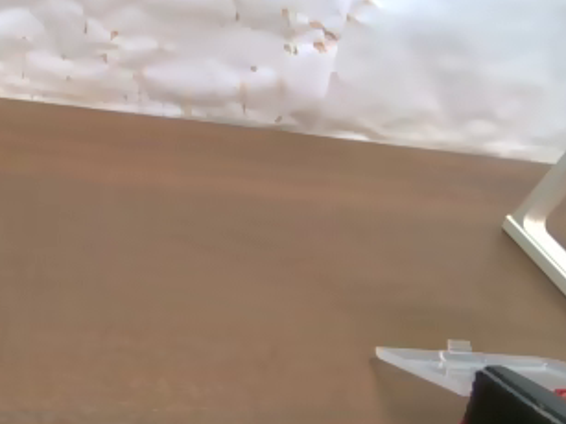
From the camera, how far is the spot at (x=332, y=384)? (Unit: m) Round it. Tell me briefly.
Looks like 0.37m.
What's the depth to the spot at (x=546, y=319)? (Unit: m) Round it. Answer in a sentence.
I'd estimate 0.49m.
Is the spot at (x=214, y=365) more remote from the camera than the spot at (x=98, y=211)? Answer yes or no.
no
Looking at this photo, is the spot at (x=43, y=177) farther from the camera than the spot at (x=19, y=349)? Answer yes or no.
yes
